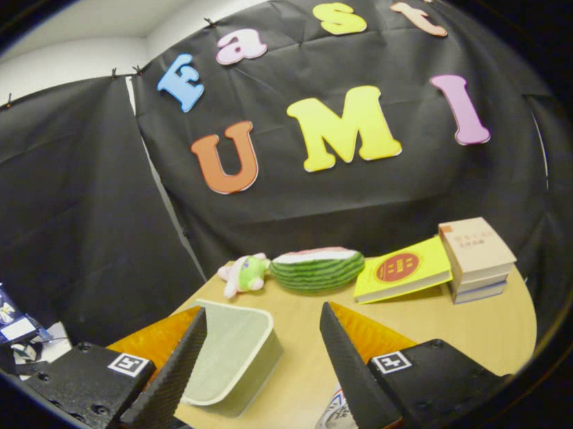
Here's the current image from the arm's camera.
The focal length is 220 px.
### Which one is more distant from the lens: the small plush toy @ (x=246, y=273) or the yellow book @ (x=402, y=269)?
My answer is the small plush toy.

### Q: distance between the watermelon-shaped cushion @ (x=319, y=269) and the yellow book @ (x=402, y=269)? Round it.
Best guess: 0.24 metres.

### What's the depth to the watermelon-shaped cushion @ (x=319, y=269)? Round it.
I'd estimate 0.59 metres.

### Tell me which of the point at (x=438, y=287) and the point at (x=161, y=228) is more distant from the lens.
The point at (x=161, y=228) is further.

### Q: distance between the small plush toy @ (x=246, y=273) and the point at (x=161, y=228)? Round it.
Around 0.63 metres.

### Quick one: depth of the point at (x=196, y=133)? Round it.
It's roughly 0.89 metres from the lens.

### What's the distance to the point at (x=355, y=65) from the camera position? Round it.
The depth is 0.59 metres.

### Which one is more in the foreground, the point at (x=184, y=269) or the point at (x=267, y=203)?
The closer one is the point at (x=267, y=203).

